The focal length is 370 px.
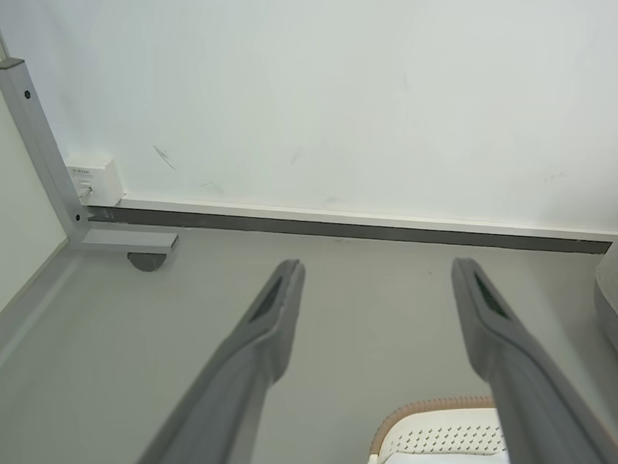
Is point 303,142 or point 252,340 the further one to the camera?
point 303,142

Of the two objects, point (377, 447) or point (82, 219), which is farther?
point (82, 219)

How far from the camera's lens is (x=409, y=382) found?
58.7 cm

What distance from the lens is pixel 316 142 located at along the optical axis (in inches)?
29.97

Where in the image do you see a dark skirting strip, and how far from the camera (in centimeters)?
(338, 228), 88.0 centimeters

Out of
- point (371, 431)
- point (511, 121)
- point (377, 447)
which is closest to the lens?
point (377, 447)

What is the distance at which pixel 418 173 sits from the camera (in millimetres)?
778

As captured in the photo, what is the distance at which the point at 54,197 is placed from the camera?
0.696m

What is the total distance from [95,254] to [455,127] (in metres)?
0.789

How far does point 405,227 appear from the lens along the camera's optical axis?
33.46 inches

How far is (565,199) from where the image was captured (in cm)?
77.4

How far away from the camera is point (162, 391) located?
1.930ft

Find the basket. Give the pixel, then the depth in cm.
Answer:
[422, 409], 40.1 cm

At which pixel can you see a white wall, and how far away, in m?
(414, 65), 0.649 m

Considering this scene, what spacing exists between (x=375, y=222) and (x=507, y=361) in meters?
0.795

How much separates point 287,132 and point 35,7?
45.8 cm

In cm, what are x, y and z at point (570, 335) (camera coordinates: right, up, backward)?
(52.0, -20.7, -65.1)

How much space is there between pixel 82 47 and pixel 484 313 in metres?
0.832

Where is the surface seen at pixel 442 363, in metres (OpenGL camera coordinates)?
(0.234, -0.232, -0.614)

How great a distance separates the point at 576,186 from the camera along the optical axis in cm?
75.2
